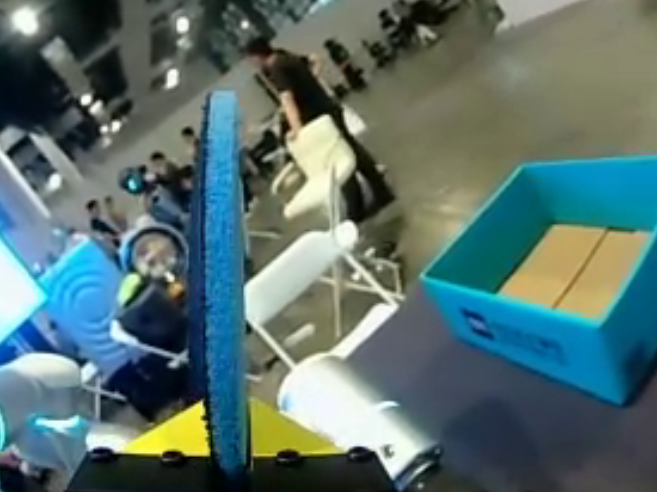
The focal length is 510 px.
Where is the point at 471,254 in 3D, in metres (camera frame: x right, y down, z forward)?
(0.245, 0.016, 0.834)

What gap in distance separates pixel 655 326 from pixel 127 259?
3064 mm

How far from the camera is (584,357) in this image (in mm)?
525

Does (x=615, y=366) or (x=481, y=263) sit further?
(x=481, y=263)

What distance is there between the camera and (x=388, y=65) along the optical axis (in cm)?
725.4

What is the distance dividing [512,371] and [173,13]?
7.949 m

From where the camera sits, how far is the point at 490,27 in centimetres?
633.5

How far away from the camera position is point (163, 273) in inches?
123.37

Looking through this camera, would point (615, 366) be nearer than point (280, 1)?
Yes

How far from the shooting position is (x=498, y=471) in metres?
0.563

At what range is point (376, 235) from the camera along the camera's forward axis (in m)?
3.669

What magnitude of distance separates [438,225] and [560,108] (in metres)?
1.273

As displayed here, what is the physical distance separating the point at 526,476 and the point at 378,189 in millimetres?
3430

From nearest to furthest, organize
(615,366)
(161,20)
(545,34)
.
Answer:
(615,366) → (545,34) → (161,20)

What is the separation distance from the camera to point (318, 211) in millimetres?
2978

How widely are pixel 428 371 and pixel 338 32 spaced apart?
731.5 centimetres

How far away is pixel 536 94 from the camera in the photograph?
3.729 metres

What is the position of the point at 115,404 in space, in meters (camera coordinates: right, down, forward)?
(-1.736, 1.371, 3.816)

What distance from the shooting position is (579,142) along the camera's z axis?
2.714 metres

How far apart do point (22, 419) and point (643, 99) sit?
3.220 m

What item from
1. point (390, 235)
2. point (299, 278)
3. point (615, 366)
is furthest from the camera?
point (390, 235)

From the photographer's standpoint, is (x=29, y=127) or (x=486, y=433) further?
(x=29, y=127)

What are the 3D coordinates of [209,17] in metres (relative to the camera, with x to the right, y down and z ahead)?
(-1.802, -3.636, 7.254)
